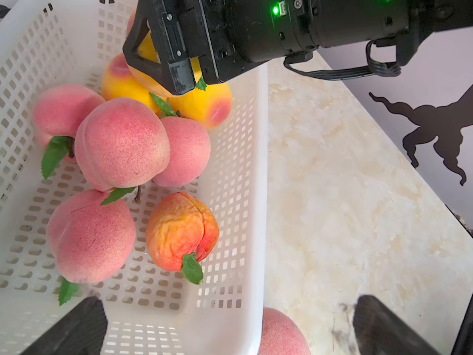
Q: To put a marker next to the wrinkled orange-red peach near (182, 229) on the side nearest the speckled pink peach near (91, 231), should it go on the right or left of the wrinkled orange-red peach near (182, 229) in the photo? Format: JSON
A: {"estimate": "left"}
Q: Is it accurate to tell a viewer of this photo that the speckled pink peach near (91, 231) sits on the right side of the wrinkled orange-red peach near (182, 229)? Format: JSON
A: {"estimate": "no"}
